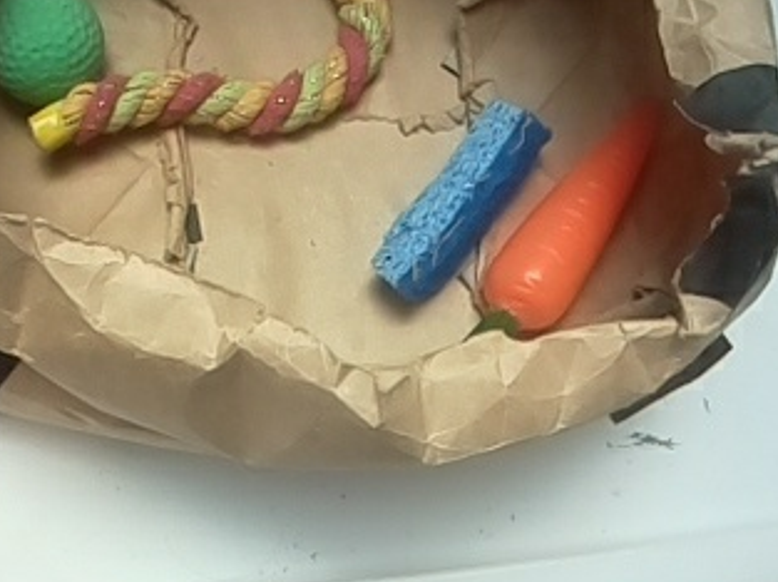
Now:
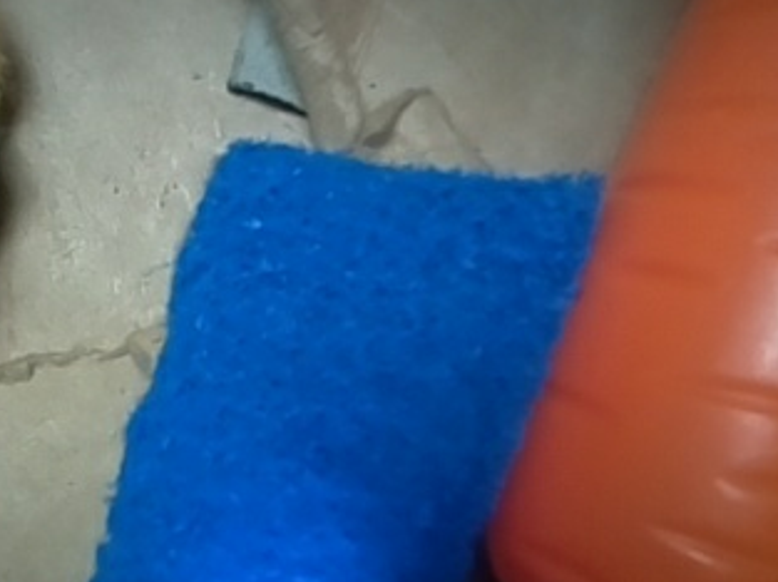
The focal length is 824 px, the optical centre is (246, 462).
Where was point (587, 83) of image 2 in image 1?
[532, 90]
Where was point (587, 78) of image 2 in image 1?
[533, 89]
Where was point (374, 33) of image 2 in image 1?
[481, 62]
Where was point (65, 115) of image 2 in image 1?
[396, 58]
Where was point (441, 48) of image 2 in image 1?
[497, 71]
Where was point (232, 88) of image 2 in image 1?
[441, 65]
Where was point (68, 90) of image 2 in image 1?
[399, 52]
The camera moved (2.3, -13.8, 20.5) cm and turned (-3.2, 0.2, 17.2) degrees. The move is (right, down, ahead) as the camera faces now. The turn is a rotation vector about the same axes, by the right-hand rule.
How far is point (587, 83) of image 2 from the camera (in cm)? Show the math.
Match in image 1: (532, 90)
Lens distortion: too large to triangulate
Estimated depth ~ 7.6 cm
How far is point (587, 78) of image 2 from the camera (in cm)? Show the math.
Match in image 1: (533, 89)
Lens distortion: too large to triangulate
Estimated depth ~ 7.6 cm
